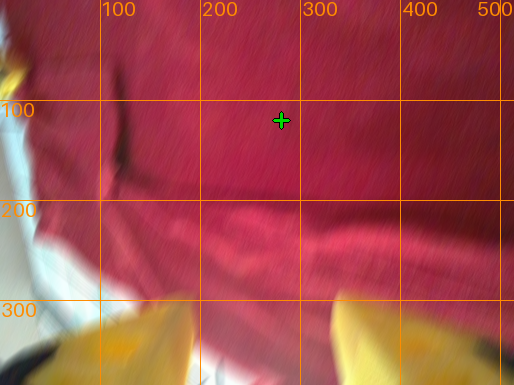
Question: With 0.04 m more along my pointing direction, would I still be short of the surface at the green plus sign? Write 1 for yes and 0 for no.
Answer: 1

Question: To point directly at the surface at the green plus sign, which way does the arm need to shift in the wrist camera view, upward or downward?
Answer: up

